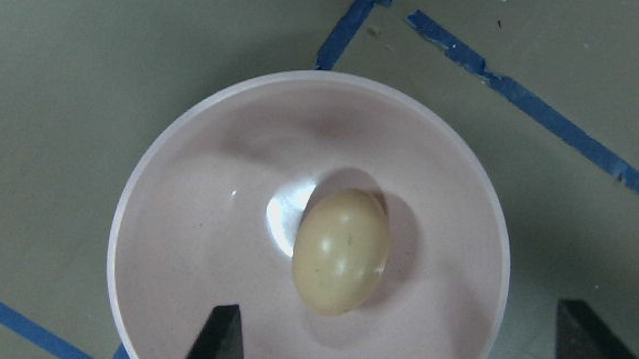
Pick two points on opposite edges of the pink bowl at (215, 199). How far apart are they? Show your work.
True size ≈ 14.6 cm
Edge pixels: (111, 233), (506, 233)
Apparent size = 506 - 111 = 395 px
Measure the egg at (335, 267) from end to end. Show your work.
True size ≈ 5.6 cm
Edge pixels: (324, 315), (356, 189)
Apparent size = √((356 - 324)² + (315 - 189)²) = 130 px
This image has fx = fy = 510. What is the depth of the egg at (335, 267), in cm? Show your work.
Depth = focal length × true size / apparent size = 510 × 5.6 / 130 = 22.0 cm
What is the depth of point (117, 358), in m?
0.257
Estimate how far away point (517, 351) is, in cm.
26.6
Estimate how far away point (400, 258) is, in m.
0.248
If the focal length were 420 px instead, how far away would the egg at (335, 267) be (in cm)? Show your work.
Depth = focal length × true size / apparent size = 420 × 5.6 / 130 = 18.1 cm
